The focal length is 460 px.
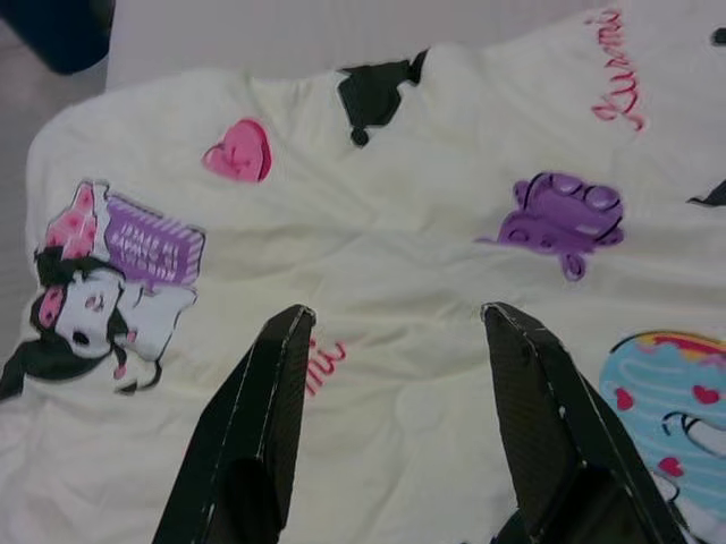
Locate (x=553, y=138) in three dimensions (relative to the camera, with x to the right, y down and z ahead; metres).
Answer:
(0.175, -0.126, 0.435)

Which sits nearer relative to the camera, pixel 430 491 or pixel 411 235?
pixel 430 491

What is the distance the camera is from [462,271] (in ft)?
1.259

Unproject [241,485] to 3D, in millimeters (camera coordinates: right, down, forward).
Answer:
(-19, 32, 69)

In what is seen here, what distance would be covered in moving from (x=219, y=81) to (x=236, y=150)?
95 millimetres

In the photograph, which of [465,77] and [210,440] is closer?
[210,440]

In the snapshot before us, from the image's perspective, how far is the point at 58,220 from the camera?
1.623 ft

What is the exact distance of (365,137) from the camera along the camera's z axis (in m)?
0.470

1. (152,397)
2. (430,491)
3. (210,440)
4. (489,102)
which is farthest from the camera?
(489,102)

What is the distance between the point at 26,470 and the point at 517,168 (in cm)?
47.4

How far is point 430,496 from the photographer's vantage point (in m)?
0.272

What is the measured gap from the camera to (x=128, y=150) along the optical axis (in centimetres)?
51.4

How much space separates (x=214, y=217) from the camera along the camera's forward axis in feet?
1.436

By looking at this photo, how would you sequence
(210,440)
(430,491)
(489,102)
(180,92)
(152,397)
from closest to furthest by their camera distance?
(210,440), (430,491), (152,397), (489,102), (180,92)

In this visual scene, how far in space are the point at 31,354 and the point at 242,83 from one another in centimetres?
33.8

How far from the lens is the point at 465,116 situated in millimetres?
450

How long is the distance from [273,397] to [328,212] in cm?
37.0

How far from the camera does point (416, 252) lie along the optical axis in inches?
15.54

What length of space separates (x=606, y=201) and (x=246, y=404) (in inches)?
14.81

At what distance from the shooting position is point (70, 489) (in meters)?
0.343

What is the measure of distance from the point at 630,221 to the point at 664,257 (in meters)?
0.045

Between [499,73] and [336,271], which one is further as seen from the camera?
[499,73]

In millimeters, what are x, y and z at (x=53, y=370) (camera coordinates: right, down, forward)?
(-269, 84, 400)
